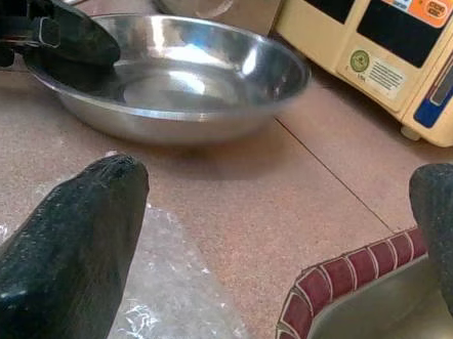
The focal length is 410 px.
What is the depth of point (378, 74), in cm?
34.9
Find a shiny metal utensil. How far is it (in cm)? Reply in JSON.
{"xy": [190, 82], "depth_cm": 29.0}
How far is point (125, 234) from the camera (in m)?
0.084
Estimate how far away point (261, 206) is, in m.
0.221
